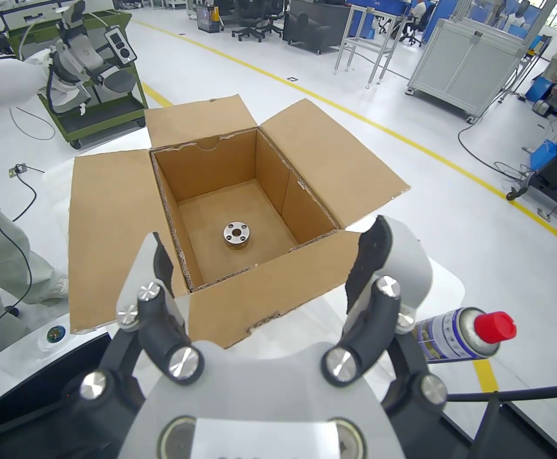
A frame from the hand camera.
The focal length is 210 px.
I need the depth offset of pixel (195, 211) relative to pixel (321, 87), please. -2.14 meters.
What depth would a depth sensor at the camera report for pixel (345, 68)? 3.18 meters.
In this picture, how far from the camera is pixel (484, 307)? 1.05 meters.
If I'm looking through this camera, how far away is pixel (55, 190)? 0.53 meters.
